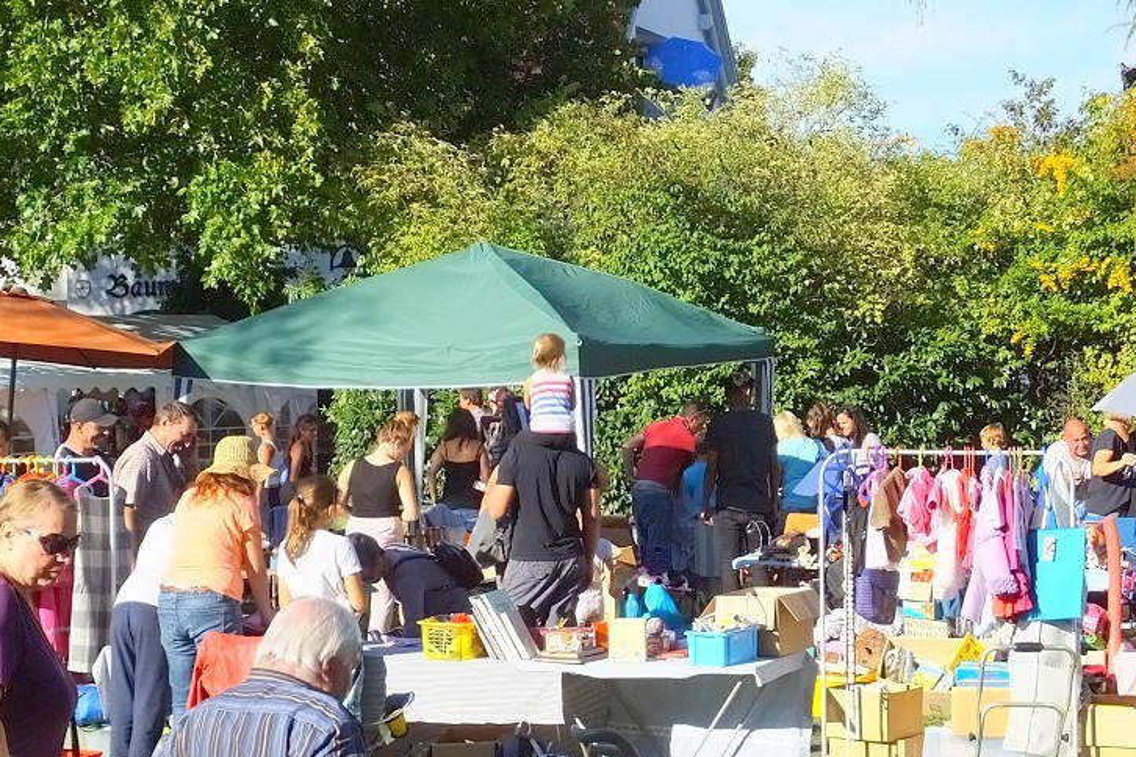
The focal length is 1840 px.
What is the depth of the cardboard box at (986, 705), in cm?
773.4
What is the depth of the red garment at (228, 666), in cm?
683.6
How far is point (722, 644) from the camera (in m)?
7.645
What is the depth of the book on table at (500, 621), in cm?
787.5
